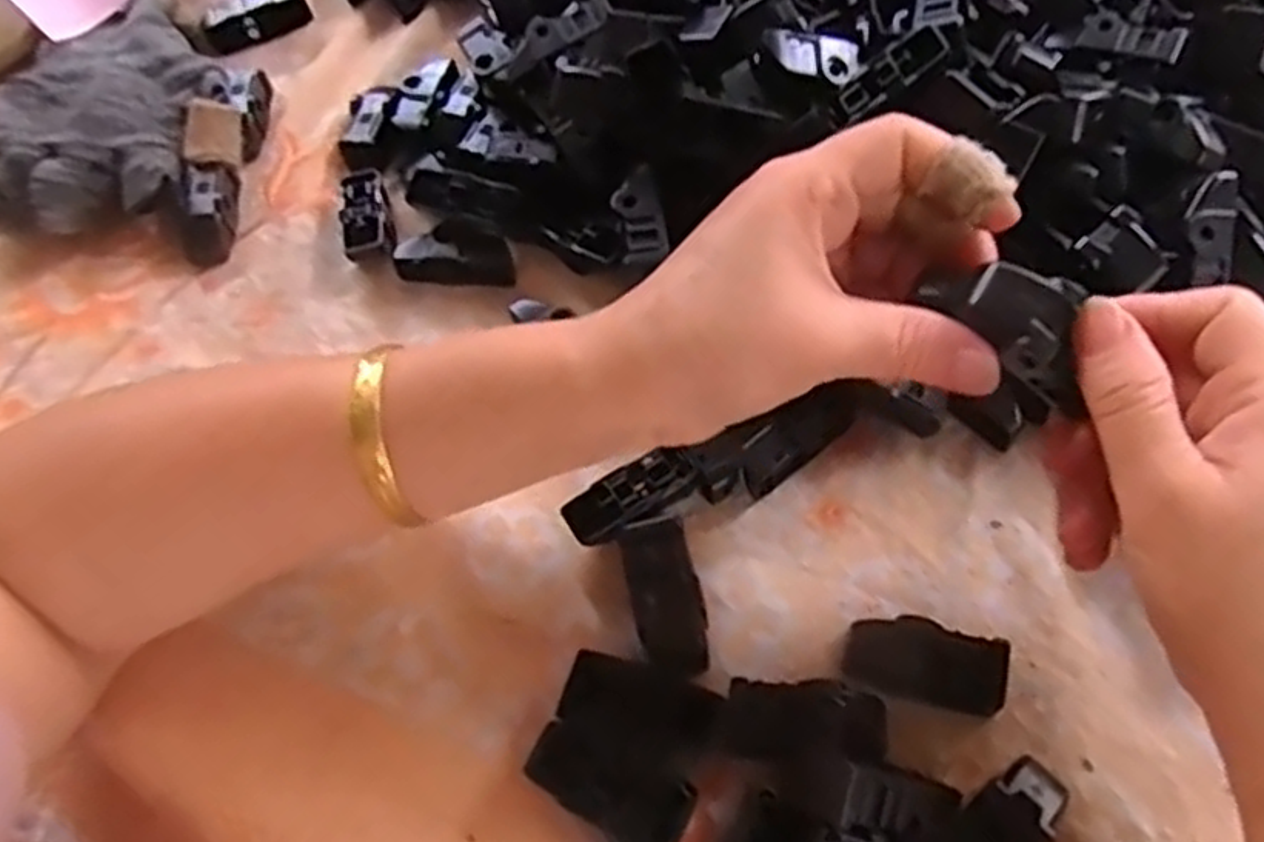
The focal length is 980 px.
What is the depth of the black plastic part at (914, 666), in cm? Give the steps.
Opposite edges: (843, 644), (1008, 684)
True span: about 5.4 cm
Span in the image = sqrt((1008 - 843)^2 + (684 - 644)^2) = 170 px
Distance from the camera = focal length * true span / span in the image = 980 * 5.4 / 170 = 31.1 cm
